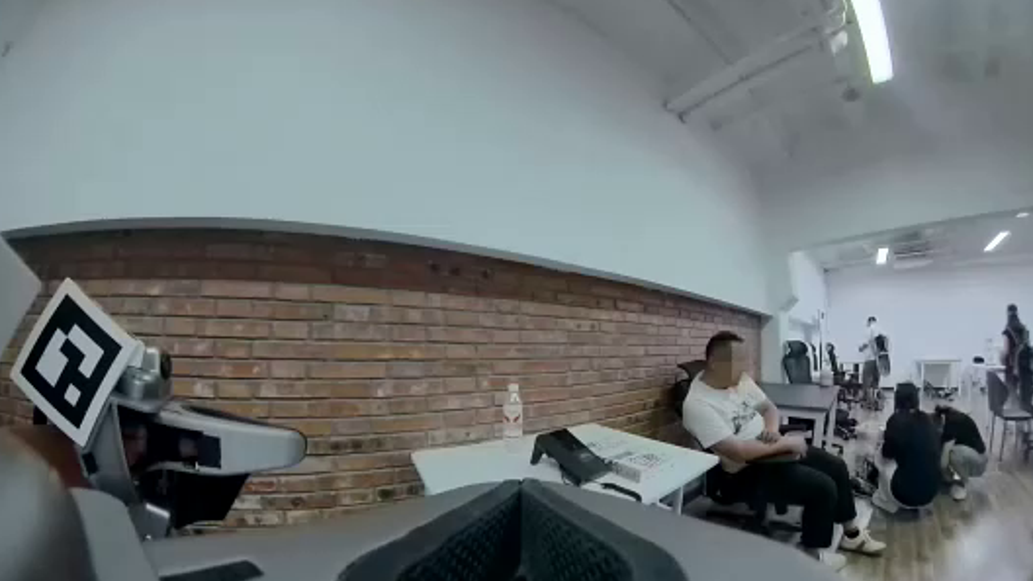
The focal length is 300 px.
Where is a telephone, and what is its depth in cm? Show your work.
Position in the image: (572, 456)
Opposite edges: (537, 440), (605, 474)
Size in the image = sqrt((605 - 537)**2 + (474 - 440)**2) = 76 px
Physical size ~ 20.6 cm
Depth = focal length * physical size / size in the image = 300 * 20.6 / 76 = 81.3 cm
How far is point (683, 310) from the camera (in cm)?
178.7
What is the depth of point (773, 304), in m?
2.521
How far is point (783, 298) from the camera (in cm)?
245.3
